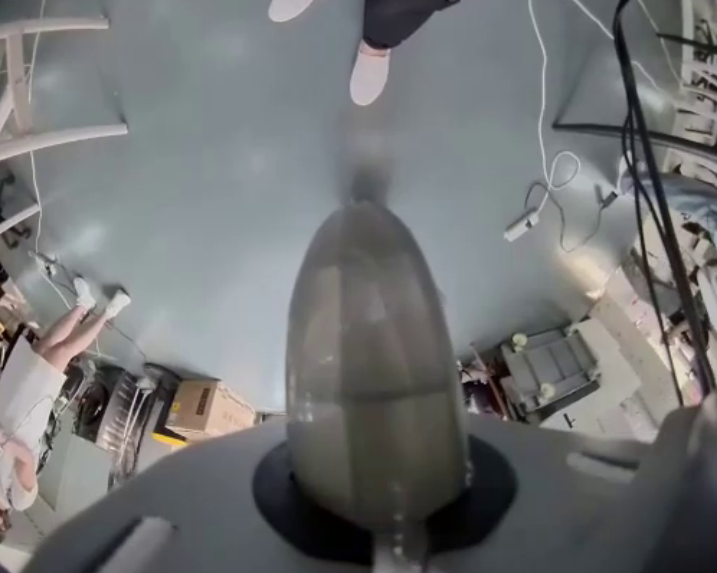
Input: Let me know the depth of point (398,209).
Output: 86.6 centimeters
Input: What's the as-the-crow-flies distance from point (510,305) to point (398,209)?
Output: 115.8 centimeters
Input: In this image, is point (445,249) over 47 centimeters away from the camera? Answer yes or no.
Output: Yes
Input: Please tell me the depth of point (300,98) as seen from the camera.
Output: 57.1 centimeters
Input: Who's farther from the camera here, point (474,140) or point (448,248)?
Output: Point (448,248)
